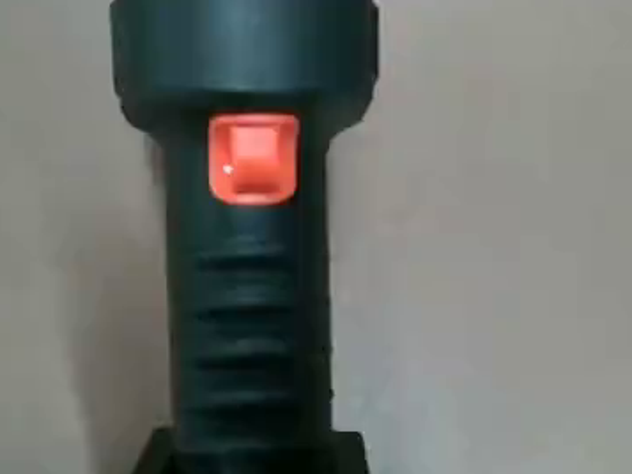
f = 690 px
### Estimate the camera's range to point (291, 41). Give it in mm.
Approx. 110 millimetres

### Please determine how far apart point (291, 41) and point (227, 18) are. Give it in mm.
Approx. 11 millimetres

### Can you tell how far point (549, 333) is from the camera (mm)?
Approx. 211 millimetres

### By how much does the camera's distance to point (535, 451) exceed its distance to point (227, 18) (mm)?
Approx. 111 millimetres

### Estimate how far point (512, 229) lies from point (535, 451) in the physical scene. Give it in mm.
Approx. 73 millimetres

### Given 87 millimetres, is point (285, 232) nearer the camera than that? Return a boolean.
False

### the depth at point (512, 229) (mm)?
Approx. 203 millimetres

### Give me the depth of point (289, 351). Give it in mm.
Approx. 124 millimetres

